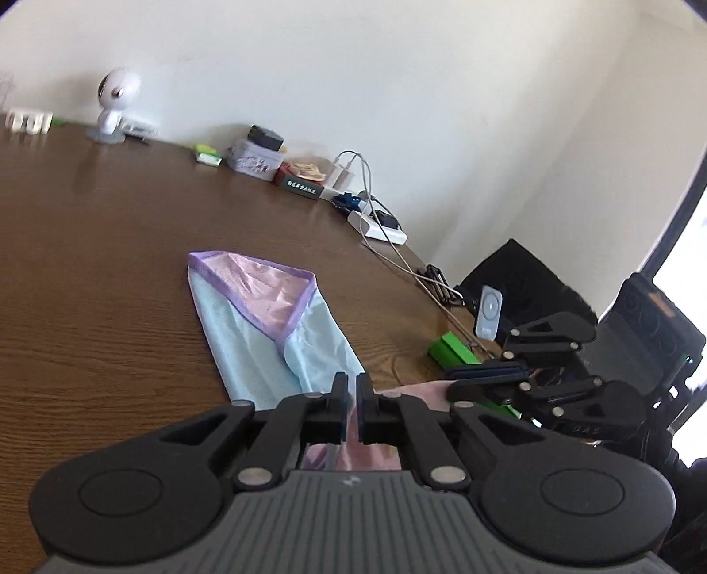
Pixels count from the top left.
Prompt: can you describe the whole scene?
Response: a dark wood table sits against a plain white wall, with a blue, pink and purple piece of fabric lying on it near a black gripper. small boxes, a power strip and white cables are along the back edge, and a white round-headed device stands at the back left. another black robotic gripper reaches in from the right, touching the fabric.

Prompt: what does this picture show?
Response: a black robot gripper is over a brown wooden table, holding part of a light blue and pink cloth item with purple trim.

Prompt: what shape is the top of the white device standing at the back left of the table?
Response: round, like a ball

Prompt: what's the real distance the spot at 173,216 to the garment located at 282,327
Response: 20.6 cm.

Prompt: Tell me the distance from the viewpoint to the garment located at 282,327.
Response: 31.3 cm.

